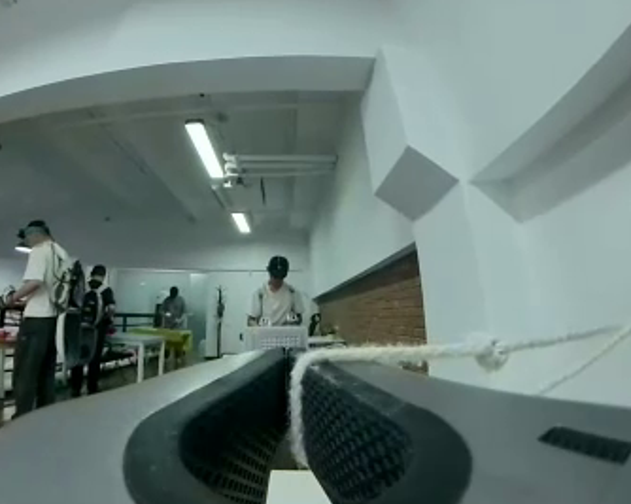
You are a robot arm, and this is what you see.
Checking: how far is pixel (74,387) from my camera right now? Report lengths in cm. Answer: 276.1 centimetres.
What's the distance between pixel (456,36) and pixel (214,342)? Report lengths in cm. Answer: 605.3 centimetres.
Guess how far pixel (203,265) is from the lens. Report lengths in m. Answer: 5.445 metres.
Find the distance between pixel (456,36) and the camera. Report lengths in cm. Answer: 77.1 centimetres.
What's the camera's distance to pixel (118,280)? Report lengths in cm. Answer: 522.2 centimetres.
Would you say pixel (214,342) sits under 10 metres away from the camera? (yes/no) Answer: Yes.
